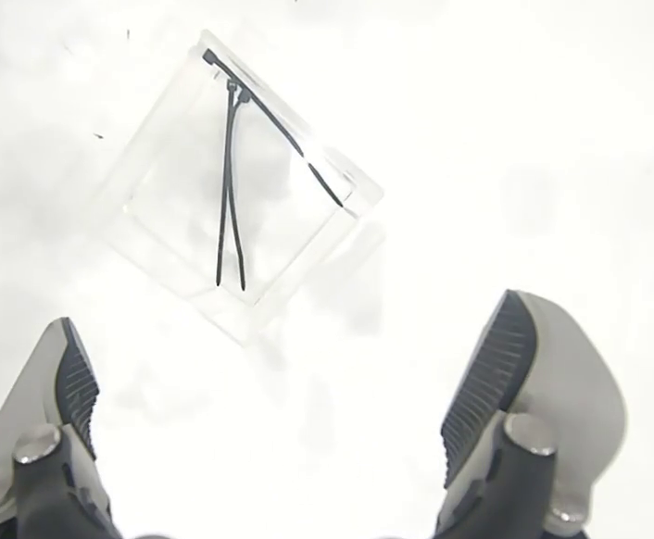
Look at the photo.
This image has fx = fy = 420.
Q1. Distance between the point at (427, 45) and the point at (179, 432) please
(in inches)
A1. 9.8 inches

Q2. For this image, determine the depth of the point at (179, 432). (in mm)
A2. 241 millimeters

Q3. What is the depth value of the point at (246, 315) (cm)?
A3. 22.6 centimeters

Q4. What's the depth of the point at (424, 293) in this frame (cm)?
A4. 23.3 centimeters

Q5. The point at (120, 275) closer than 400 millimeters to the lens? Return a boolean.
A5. true

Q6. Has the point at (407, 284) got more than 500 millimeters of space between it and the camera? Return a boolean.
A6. false

